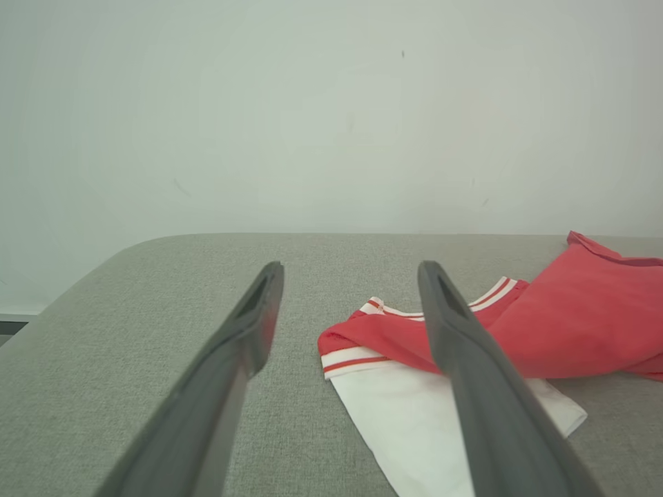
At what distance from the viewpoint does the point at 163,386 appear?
0.244 metres

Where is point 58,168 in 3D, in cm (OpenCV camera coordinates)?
(-50.4, -14.8, 62.6)

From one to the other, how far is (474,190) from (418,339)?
18.92 inches

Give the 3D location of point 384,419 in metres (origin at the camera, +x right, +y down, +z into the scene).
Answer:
(0.035, 0.113, 0.212)

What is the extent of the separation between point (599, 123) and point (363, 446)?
69.4 centimetres

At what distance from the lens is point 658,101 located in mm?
556

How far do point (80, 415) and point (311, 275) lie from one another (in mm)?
226

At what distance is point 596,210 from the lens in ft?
2.086

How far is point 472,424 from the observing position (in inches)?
2.54

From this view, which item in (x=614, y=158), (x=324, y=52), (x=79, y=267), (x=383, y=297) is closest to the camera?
(x=383, y=297)

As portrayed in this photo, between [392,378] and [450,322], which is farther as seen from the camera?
[392,378]

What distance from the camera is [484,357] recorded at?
0.228 feet

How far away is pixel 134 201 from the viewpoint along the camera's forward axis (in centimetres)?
64.9

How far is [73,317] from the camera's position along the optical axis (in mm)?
333

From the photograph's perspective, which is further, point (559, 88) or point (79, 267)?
point (79, 267)

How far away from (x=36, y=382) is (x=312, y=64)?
54.3 centimetres

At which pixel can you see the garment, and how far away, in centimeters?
[596, 324], 22.3 centimeters

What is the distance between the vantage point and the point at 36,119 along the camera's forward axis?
0.594 meters
